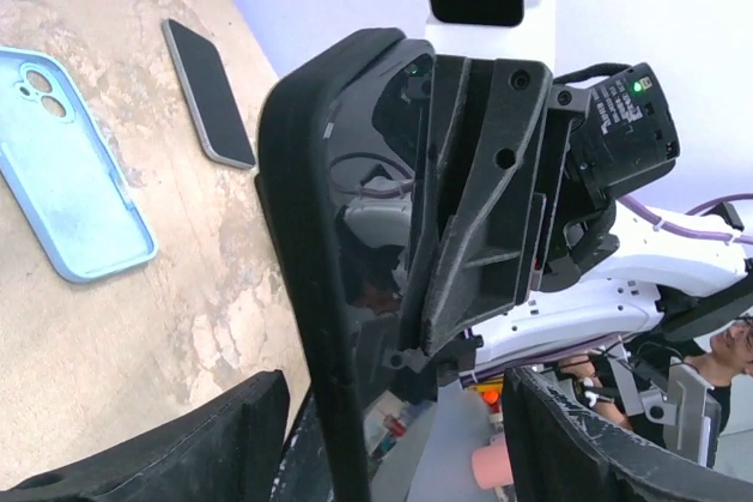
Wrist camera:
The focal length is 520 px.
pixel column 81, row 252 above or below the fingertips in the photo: above
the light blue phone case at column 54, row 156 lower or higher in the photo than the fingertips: higher
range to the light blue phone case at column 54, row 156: 332 millimeters
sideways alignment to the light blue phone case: left: 232 millimeters
